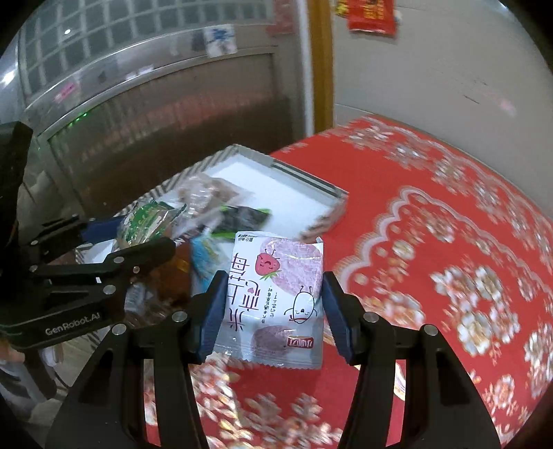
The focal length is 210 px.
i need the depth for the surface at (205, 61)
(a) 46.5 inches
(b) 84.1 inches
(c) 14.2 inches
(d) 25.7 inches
(c) 14.2 inches

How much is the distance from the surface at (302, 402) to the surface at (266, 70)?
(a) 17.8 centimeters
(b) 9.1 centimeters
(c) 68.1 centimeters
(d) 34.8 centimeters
(c) 68.1 centimeters

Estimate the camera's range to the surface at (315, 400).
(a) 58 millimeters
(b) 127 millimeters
(b) 127 millimeters

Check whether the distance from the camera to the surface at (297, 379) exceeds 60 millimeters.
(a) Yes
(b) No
(a) Yes

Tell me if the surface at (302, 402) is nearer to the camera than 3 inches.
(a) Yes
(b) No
(b) No

